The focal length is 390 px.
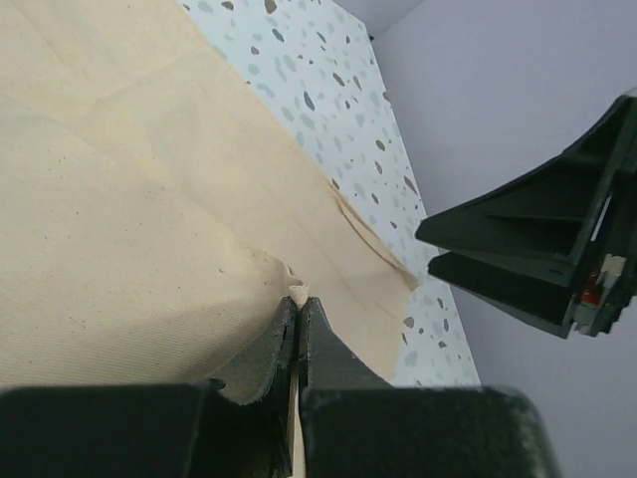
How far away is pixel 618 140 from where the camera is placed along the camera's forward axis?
0.582 ft

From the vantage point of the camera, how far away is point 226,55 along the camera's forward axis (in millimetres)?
322

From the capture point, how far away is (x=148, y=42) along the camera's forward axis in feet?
0.862

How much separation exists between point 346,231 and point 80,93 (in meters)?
0.226

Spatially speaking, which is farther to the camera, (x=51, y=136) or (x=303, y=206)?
(x=303, y=206)

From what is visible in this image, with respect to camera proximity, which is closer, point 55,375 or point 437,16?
point 55,375

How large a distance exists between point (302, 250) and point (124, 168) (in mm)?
138

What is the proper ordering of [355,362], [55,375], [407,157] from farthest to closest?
[407,157] → [55,375] → [355,362]

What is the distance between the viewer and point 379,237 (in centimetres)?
40.5

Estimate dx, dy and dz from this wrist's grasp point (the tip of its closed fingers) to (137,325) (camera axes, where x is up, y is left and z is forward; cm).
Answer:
(-1.6, 8.3, 4.0)

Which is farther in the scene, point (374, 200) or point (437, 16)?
point (437, 16)

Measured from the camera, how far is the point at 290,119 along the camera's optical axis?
0.359 meters

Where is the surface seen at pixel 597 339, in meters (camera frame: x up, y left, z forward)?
(-0.107, -0.300, 0.422)

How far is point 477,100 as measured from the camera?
0.506 metres

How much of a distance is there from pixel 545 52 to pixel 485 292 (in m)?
0.380

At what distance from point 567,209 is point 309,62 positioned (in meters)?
0.323

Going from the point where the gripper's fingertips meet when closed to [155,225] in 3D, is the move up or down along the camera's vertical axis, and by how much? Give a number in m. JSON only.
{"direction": "up", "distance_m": 0.034}

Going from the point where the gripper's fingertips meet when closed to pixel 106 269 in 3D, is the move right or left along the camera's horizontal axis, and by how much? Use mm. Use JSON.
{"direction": "left", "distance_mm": 99}

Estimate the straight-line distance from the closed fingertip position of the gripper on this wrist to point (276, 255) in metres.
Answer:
0.142

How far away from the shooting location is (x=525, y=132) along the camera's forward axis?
470 mm

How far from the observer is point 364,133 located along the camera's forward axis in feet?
1.498

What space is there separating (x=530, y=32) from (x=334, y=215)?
352 millimetres

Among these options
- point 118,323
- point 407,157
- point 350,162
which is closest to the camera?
point 118,323

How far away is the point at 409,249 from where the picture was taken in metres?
0.445

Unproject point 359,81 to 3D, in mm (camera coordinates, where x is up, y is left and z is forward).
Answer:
(205, -44, 493)

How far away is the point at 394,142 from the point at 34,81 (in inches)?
15.65

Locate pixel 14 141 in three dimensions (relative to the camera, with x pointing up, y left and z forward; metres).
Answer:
(0.048, 0.150, 0.185)
